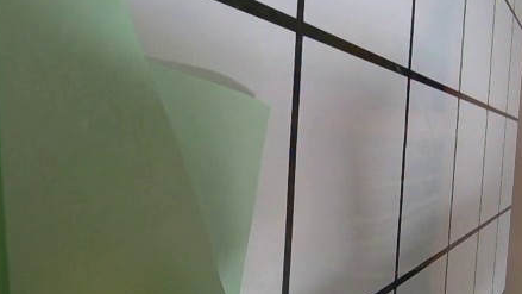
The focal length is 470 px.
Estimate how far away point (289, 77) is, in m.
0.136
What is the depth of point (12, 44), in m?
0.071
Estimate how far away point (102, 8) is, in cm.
8.2
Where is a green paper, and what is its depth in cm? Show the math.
Location: (107, 239)
Endpoints: (7, 239), (186, 171)
Span in the image = √((186 − 7)² + (239 − 171)²) = 191 px
Actual span ≈ 3.5 cm
Depth = focal length × actual span / span in the image = 470 × 3.5 / 191 = 8.6 cm
